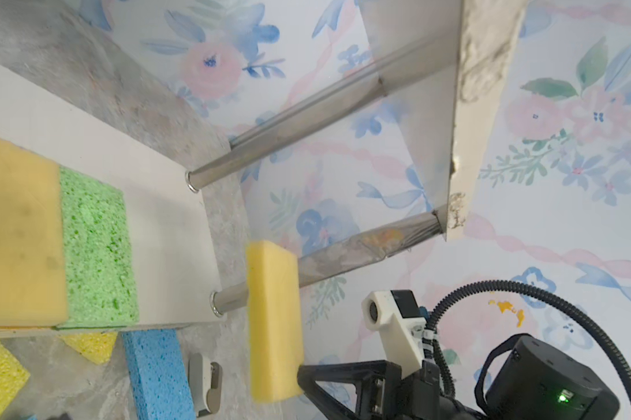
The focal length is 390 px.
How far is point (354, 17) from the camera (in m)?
0.721
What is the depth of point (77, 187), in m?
0.305
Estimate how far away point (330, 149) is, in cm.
87.5
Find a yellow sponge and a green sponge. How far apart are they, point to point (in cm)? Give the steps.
Yellow sponge: at (270, 261), depth: about 32.3 cm
Green sponge: at (93, 209), depth: about 31.3 cm
Difference in the image plane: about 14.9 cm
Depth difference = 32.3 - 31.3 = 1.0 cm
Distance = sqrt(difference in the image plane^2 + depth difference^2) = sqrt(14.9^2 + 1.0^2) = 14.9 cm
